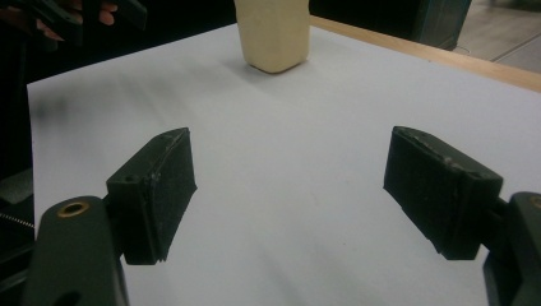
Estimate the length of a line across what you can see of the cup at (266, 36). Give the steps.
True span ≈ 9.9 cm
Endpoints: (240, 36), (309, 36)
Span in pixels = 309 − 240 = 69 px
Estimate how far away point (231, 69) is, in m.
0.436
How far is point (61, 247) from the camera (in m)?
0.056
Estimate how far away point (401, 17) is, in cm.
138.6
